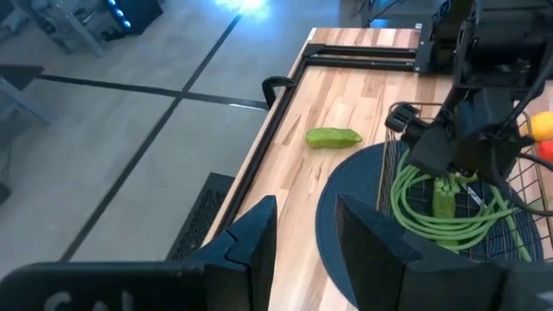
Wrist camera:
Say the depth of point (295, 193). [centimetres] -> Maybe 62.0 cm.
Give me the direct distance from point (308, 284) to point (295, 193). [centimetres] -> I get 18.9 cm.
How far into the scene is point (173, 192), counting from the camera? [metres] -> Point (173, 192) sits about 1.766 m away.
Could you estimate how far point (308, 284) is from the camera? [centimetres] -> Its depth is about 51.1 cm.
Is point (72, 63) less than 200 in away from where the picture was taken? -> Yep
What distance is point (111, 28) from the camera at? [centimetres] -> It's about 319.8 cm away.
